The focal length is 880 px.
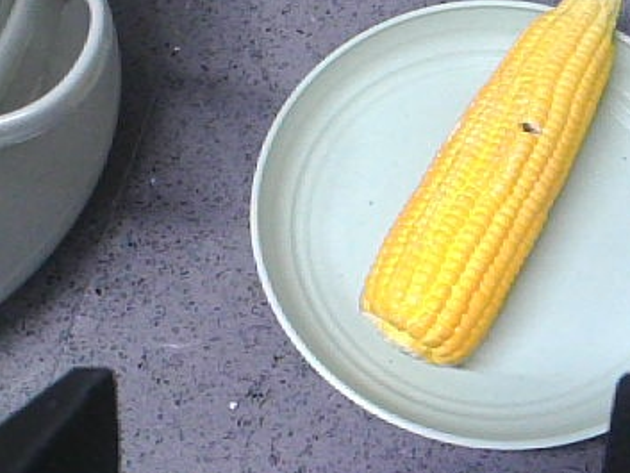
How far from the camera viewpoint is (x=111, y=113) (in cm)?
36.8

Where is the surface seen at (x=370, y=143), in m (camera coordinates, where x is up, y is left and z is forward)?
(0.041, -0.024, 0.387)

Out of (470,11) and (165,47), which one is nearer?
(470,11)

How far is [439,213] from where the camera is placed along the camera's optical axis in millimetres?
325

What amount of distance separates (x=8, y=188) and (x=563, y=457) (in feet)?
0.738

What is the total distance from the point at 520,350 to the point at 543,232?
0.171ft

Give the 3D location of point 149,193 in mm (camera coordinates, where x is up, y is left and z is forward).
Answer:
(19, 73, 401)

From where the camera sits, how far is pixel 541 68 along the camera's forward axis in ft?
1.112

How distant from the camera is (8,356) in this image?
1.237ft

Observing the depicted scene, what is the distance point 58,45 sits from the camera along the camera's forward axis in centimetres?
31.0

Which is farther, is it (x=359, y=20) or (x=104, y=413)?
(x=359, y=20)

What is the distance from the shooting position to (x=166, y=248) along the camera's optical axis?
389 millimetres

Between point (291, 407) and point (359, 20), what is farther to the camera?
point (359, 20)

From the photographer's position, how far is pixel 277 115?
1.235 feet

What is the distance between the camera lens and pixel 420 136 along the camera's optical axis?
38.8 cm

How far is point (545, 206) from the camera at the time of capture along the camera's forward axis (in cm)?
33.0

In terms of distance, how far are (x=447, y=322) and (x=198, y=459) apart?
11.3 cm

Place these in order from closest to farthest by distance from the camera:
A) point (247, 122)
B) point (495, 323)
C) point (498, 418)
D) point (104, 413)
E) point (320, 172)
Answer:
point (104, 413) → point (498, 418) → point (495, 323) → point (320, 172) → point (247, 122)

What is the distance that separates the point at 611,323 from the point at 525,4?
5.73 inches

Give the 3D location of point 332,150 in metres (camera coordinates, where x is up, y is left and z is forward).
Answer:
(0.037, -0.008, 0.385)

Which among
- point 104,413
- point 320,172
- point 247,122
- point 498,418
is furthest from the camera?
point 247,122

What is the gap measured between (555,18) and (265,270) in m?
0.153
